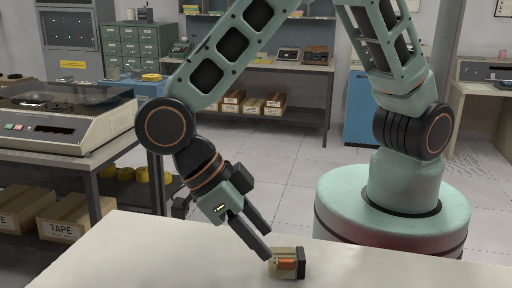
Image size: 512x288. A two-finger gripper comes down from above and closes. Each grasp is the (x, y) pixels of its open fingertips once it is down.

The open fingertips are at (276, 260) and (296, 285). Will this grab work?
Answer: No

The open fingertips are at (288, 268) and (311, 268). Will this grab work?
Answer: Yes

